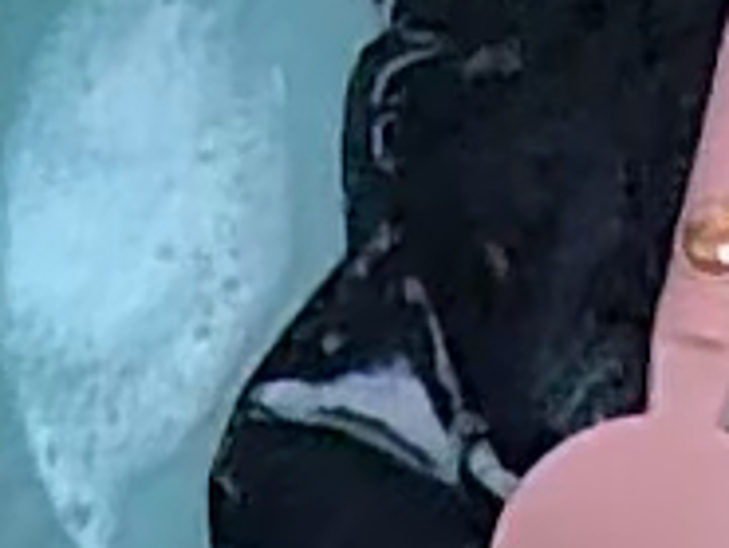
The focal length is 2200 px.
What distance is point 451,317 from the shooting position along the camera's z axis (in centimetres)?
65.4

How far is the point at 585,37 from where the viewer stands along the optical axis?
684 millimetres

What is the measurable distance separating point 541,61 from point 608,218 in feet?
0.209

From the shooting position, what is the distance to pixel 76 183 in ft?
2.277

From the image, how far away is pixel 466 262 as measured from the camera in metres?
0.658

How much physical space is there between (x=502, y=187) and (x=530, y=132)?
0.067 feet

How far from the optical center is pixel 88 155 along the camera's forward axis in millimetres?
697

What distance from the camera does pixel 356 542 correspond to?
63.5 cm

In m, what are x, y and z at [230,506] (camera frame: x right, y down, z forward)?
(-0.038, 0.067, 0.649)

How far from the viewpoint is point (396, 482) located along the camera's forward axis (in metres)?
0.641

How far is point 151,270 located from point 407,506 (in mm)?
111

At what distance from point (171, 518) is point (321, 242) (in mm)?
95

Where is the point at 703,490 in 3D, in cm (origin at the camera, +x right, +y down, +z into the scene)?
(9.0, 5.8, 58.7)

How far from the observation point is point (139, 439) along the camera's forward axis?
25.95 inches

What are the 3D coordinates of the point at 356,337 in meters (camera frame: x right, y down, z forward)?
(-0.002, 0.019, 0.662)

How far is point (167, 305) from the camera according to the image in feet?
2.218
